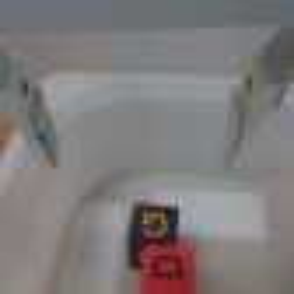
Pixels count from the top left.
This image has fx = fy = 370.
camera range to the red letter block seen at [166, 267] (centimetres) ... 24.3
